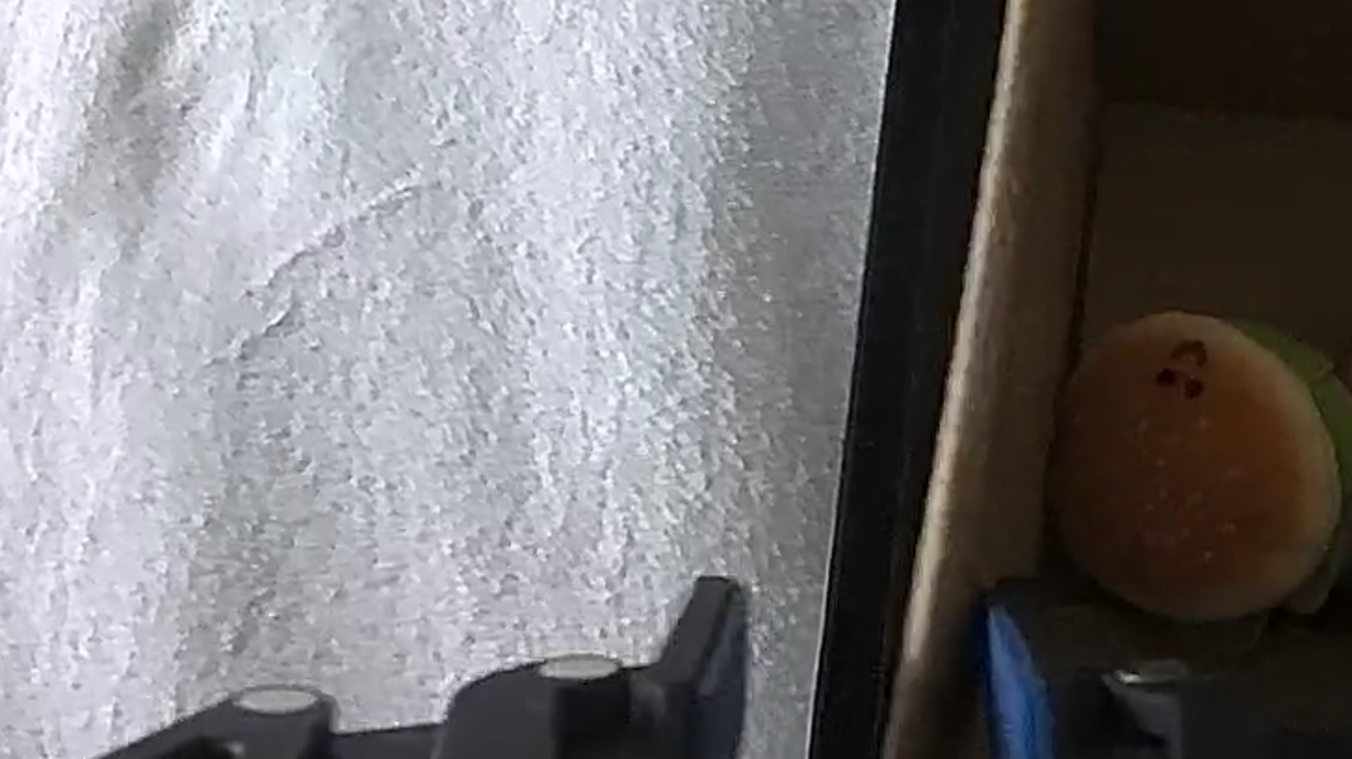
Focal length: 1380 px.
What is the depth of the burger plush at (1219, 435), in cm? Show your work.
True size ≈ 4.2 cm
Edges: (1182, 620), (1242, 323)
Size in pixels = √((1242 − 1182)² + (620 − 323)²) = 303 px
Depth = focal length × true size / size in pixels = 1380 × 4.2 / 303 = 19.1 cm
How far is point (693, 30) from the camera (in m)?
0.299
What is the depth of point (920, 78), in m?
0.265
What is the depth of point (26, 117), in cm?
33.6
